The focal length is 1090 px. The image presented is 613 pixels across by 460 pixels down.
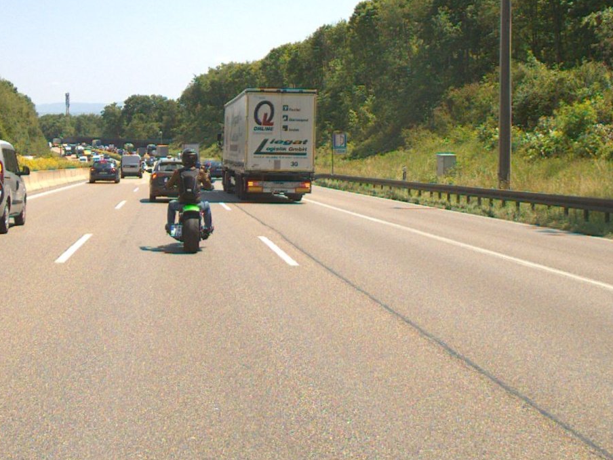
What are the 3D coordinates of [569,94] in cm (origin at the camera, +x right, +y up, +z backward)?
(1180, 587, -5072)

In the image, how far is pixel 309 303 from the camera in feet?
38.8

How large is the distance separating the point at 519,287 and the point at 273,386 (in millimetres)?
6965

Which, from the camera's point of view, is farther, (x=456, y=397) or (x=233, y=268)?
(x=233, y=268)

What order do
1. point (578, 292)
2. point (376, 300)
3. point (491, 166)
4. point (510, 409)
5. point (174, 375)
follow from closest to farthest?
1. point (510, 409)
2. point (174, 375)
3. point (376, 300)
4. point (578, 292)
5. point (491, 166)

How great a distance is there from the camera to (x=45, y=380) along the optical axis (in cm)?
746

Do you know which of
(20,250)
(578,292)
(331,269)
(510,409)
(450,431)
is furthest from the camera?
(20,250)

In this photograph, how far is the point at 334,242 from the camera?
20.7 metres

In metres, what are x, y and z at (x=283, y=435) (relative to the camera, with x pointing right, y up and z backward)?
(-0.14, -1.10, -6.25)

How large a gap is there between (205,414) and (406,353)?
270 centimetres

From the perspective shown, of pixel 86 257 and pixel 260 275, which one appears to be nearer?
pixel 260 275

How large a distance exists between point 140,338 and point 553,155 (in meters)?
35.9

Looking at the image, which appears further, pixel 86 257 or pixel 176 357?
pixel 86 257

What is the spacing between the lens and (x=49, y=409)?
22.0ft

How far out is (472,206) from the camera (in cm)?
3600

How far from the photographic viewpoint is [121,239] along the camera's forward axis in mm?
20293

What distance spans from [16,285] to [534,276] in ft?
22.9

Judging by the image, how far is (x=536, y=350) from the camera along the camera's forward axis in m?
9.30

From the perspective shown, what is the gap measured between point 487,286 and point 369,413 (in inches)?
291

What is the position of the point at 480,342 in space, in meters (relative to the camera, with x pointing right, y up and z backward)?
(1.47, -0.91, -9.65)

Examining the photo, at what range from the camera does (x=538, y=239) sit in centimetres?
2273

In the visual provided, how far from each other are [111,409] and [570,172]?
32.3 meters

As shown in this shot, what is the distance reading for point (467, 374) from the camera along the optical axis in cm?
814
